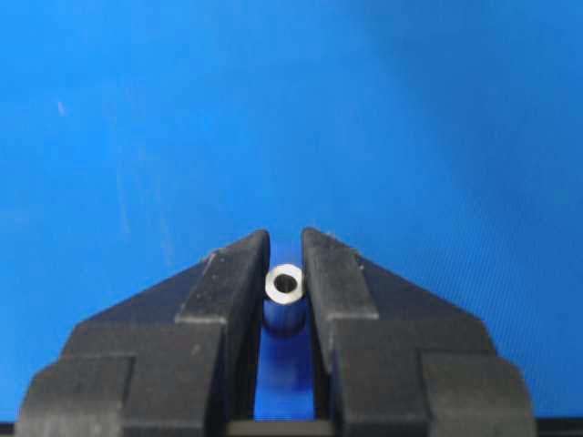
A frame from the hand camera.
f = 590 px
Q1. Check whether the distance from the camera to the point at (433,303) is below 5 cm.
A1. Nope

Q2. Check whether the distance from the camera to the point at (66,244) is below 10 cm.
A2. Nope

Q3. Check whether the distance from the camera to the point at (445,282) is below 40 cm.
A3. Yep

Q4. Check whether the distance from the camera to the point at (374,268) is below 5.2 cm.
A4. Nope

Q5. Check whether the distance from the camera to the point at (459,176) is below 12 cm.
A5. Nope

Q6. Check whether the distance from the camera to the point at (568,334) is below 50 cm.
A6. Yep

